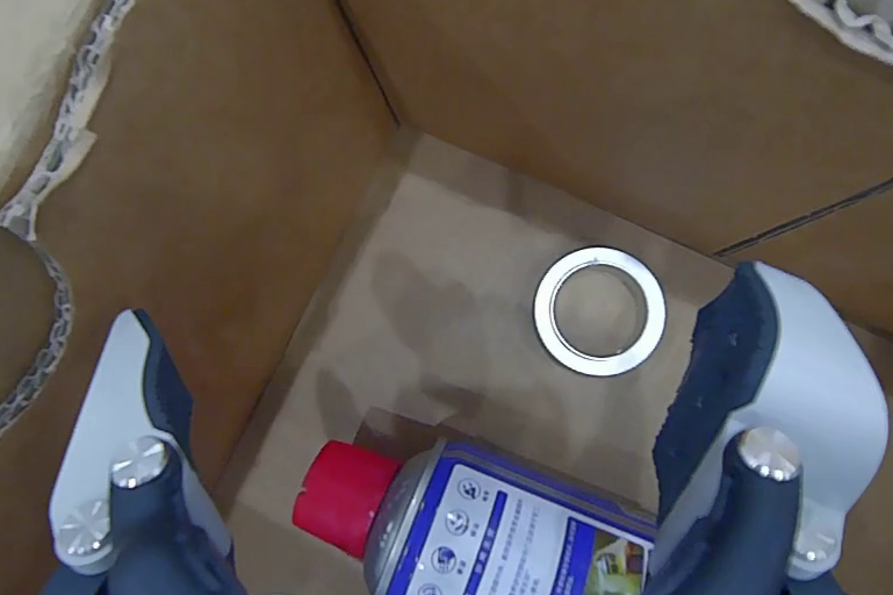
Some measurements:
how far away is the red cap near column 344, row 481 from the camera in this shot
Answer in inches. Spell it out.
seven inches
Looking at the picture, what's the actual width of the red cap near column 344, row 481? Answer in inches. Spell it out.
one inch
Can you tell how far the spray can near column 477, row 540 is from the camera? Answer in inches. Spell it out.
six inches
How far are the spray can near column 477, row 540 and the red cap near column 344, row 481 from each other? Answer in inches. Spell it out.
two inches
